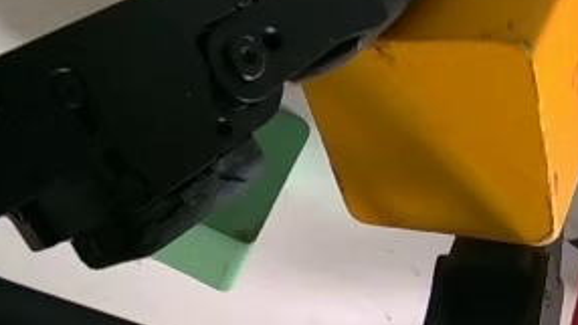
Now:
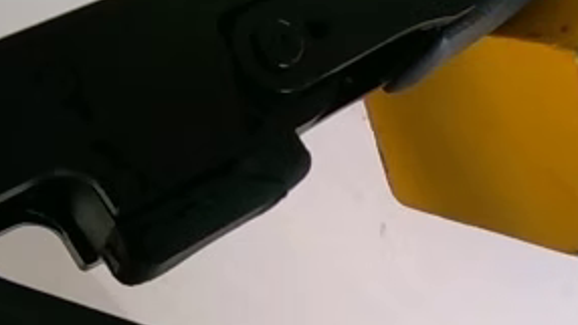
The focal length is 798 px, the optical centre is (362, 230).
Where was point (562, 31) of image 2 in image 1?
moved
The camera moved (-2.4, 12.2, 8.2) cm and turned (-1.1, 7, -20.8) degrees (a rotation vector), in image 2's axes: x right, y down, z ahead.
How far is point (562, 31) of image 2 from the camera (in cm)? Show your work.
Same point in image 1: it moved, so can't triangulate
Estimated depth ≈ 11.6 cm
